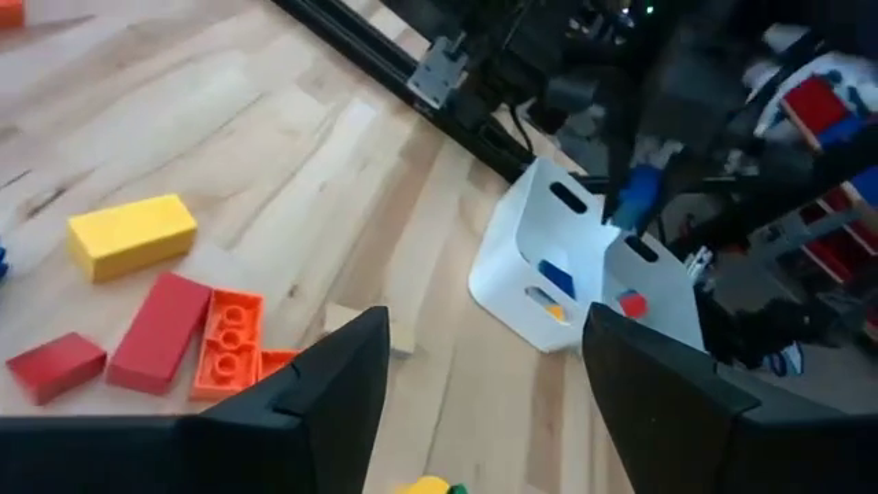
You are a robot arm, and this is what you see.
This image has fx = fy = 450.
Please tell me the depth of the wooden block seen at x=135, y=233 as seen from the camera. Report lengths in mm.
263 millimeters.
Please tell me the depth of the red block seen at x=169, y=320 as seen from the camera. Report lengths in mm.
249 millimeters.
Determine the physical width of the wooden block seen at x=135, y=233. Report lengths in mm.
38 millimeters.
I want to know how far the wooden block seen at x=135, y=233 is from the red block seen at x=169, y=320. Report lengths in mm.
59 millimeters.
